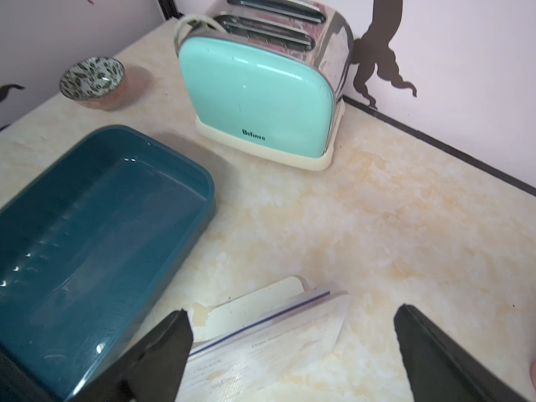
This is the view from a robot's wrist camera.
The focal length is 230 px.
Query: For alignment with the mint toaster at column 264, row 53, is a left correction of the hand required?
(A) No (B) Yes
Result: B
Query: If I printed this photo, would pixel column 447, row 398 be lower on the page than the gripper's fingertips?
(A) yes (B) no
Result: A
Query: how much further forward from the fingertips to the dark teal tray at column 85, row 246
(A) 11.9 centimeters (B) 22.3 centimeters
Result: B
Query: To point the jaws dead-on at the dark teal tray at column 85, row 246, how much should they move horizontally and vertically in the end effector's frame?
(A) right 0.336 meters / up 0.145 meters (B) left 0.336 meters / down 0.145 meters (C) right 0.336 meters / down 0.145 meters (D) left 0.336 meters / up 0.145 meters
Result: B
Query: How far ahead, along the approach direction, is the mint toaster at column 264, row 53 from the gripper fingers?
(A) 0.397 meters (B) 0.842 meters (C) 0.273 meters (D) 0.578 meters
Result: C
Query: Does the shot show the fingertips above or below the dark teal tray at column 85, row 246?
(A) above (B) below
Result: B
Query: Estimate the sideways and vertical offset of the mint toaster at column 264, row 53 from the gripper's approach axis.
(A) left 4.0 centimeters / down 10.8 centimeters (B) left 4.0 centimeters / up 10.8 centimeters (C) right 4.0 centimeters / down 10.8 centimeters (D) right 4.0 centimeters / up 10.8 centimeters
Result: B
